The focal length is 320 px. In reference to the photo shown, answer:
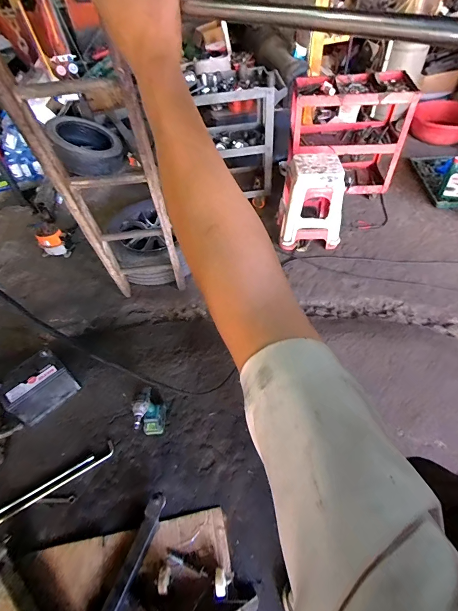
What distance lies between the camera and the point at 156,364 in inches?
68.78

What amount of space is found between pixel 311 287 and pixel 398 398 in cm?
90.7

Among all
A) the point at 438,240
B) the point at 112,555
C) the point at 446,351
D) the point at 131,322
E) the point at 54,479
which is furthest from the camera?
the point at 438,240

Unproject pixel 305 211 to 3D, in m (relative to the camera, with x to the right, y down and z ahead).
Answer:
(0.614, -0.757, 2.549)

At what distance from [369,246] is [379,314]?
0.673 m

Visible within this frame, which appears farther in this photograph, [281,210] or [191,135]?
[281,210]

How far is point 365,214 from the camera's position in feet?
8.390

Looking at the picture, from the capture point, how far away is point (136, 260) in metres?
2.176

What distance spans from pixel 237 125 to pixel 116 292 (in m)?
1.657

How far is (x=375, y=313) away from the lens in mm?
1942

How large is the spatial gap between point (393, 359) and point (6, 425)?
6.427 ft

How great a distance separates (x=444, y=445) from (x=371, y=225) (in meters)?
1.712

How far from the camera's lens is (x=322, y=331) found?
1.724m

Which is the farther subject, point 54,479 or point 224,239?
point 54,479

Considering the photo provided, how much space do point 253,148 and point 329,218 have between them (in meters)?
0.744

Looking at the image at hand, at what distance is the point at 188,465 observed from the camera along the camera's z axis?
1377 millimetres

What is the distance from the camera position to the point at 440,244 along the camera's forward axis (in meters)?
2.333

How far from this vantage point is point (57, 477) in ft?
4.509

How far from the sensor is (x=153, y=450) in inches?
55.35

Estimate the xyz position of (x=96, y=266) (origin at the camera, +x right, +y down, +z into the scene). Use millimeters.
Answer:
(-1040, -304, 2485)

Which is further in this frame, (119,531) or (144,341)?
(144,341)

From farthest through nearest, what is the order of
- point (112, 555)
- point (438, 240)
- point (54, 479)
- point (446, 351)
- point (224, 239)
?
point (438, 240), point (446, 351), point (54, 479), point (112, 555), point (224, 239)

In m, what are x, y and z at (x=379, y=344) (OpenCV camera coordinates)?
(0.805, 0.209, 1.685)
